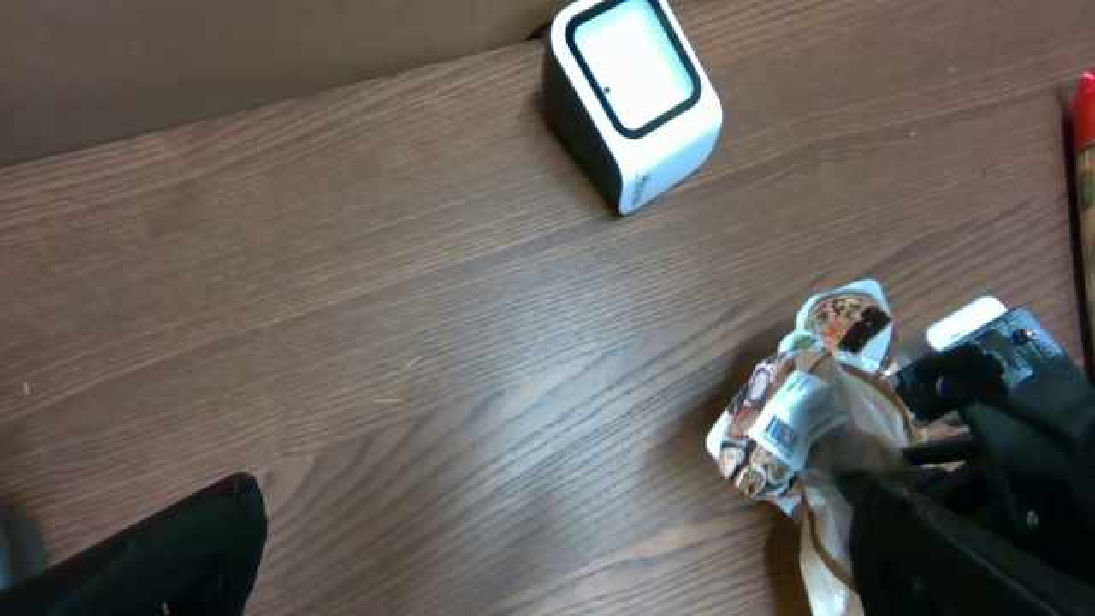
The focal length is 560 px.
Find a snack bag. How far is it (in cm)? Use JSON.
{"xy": [811, 425], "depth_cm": 29.1}
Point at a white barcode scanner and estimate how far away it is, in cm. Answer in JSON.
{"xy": [633, 108], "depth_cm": 35.2}
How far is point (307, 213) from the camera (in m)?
0.39
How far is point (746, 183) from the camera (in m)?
0.43
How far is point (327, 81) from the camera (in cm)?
41.1
